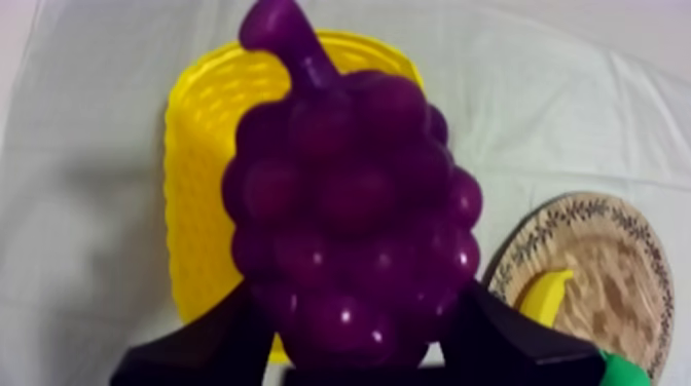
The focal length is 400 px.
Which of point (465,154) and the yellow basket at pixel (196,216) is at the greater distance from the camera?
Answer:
point (465,154)
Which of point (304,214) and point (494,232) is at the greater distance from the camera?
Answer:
point (494,232)
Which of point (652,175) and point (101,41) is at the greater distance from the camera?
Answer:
point (652,175)
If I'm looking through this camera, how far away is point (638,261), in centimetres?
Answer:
about 40.3 cm
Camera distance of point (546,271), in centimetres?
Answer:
about 38.6 cm
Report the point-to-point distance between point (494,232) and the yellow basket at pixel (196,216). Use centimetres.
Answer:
about 28.9 cm
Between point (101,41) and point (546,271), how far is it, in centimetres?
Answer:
about 57.0 cm
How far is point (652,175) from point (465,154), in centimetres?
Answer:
about 31.3 cm
